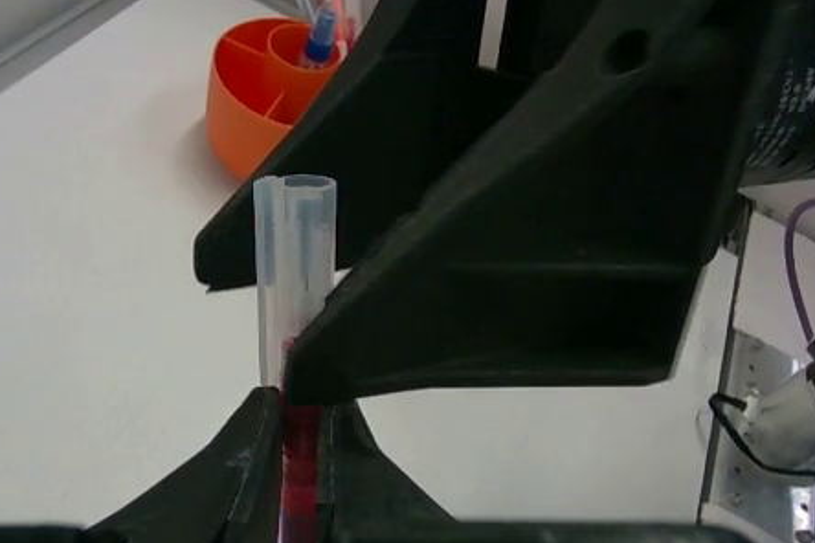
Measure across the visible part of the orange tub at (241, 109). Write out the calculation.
True span ~ 12.8 cm
Opposite edges: (209, 143), (303, 23)
Span in the image = sqrt((303 - 209)**2 + (143 - 23)**2) = 152 px
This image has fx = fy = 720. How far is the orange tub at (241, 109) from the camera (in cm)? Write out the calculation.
Distance from the camera = focal length * true span / span in the image = 720 * 12.8 / 152 = 60.6 cm
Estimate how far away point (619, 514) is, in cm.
54.5
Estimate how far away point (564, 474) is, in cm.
55.4
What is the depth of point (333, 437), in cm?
11.4
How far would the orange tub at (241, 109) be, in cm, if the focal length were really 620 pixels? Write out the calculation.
Distance from the camera = focal length * true span / span in the image = 620 * 12.8 / 152 = 52.2 cm
